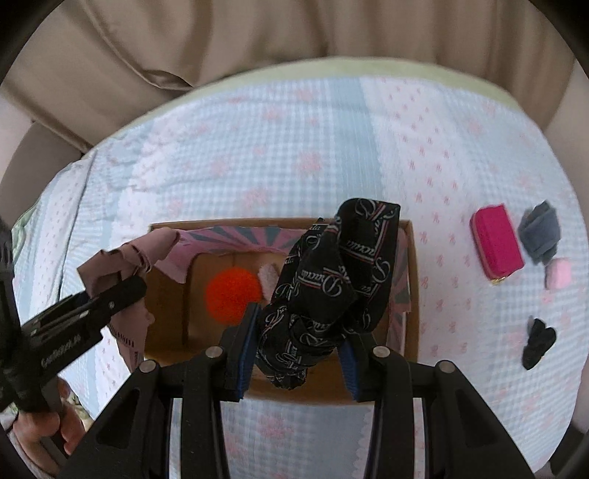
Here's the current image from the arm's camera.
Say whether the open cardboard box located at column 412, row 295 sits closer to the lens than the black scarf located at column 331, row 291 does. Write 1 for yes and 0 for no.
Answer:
0
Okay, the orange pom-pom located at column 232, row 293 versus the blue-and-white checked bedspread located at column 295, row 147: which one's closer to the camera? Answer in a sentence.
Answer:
Between the blue-and-white checked bedspread located at column 295, row 147 and the orange pom-pom located at column 232, row 293, the nearer to the camera turns out to be the orange pom-pom.
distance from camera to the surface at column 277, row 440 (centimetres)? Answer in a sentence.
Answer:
In this image, the depth of the surface at column 277, row 440 is roughly 22.8 cm.
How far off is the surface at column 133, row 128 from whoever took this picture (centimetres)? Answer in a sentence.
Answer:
The z-distance from the camera to the surface at column 133, row 128 is 53.8 cm.
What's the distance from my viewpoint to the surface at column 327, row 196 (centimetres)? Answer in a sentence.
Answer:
From the lens, the surface at column 327, row 196 is about 30.7 cm away.
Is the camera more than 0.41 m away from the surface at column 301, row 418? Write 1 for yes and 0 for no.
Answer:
0
